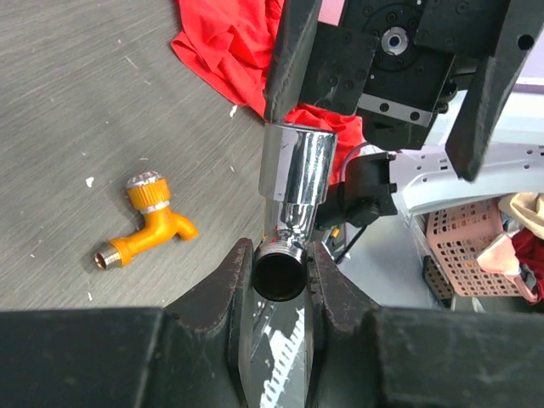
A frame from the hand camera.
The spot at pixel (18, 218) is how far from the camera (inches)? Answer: Its depth is about 11.8 inches.
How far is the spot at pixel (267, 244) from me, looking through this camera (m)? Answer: It's about 0.135 meters away.
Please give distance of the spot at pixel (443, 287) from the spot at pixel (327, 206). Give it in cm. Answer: I get 52.2 centimeters.
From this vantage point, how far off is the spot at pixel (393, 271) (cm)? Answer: Close to 74.5 centimeters.
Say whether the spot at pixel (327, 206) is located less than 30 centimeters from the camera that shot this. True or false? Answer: false
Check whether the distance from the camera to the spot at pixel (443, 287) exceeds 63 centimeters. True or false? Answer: true
